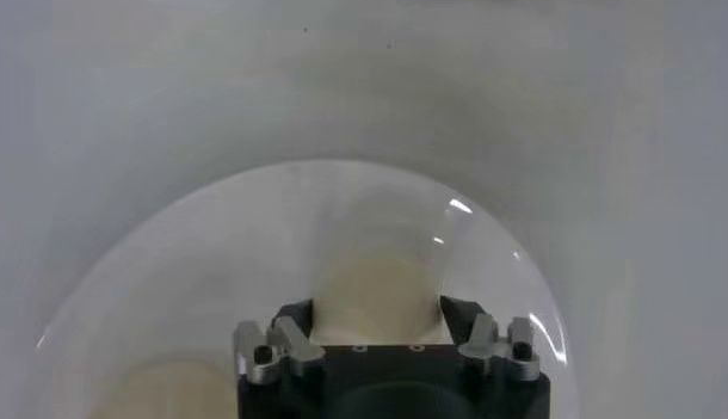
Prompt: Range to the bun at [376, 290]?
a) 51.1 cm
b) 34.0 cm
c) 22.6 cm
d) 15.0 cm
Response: c)

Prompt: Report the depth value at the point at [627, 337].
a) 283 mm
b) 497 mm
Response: a)

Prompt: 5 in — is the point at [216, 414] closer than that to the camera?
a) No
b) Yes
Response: a)

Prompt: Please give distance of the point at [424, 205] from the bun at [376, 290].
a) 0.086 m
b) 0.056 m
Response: b)

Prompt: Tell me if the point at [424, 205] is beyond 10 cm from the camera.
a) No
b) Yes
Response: b)

